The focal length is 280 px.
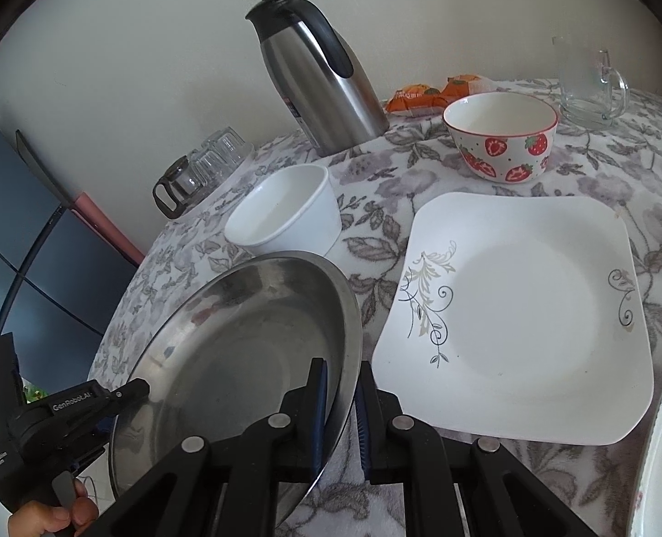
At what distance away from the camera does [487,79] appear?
1.005 ft

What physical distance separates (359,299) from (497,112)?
0.824ft

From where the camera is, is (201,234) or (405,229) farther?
(201,234)

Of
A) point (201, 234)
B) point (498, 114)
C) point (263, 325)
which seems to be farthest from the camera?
point (201, 234)

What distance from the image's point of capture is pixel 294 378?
161mm

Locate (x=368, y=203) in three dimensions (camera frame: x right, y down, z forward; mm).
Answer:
(39, -69, 290)

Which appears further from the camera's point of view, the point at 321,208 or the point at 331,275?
the point at 321,208

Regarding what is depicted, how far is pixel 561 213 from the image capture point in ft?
0.497

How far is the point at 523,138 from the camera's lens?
162mm

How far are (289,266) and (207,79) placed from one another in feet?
2.155

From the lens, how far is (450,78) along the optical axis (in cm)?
33.9

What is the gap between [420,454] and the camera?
58 mm

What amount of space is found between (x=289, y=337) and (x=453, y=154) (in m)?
0.262

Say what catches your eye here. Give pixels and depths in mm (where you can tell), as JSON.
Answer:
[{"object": "round steel plate", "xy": [239, 350], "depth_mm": 198}, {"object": "floral-clothed table", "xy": [582, 164]}]

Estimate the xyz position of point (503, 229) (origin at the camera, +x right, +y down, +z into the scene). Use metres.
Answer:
(0.128, -0.031, 0.180)

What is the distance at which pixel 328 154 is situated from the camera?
0.406 metres

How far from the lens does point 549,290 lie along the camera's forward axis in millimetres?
142

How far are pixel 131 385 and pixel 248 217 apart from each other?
0.208m
